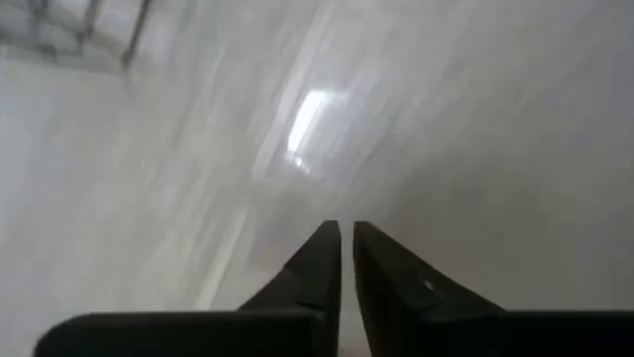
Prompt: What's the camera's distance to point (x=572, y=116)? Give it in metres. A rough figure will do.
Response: approx. 0.14 metres

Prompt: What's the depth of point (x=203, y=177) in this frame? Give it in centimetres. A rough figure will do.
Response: approx. 16 centimetres

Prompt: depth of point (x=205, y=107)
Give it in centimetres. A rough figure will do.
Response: approx. 15 centimetres

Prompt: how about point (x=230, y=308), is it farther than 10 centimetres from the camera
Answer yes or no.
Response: yes

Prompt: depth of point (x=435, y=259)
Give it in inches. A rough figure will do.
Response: approx. 6 inches

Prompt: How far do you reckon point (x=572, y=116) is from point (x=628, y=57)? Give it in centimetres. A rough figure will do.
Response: approx. 3 centimetres

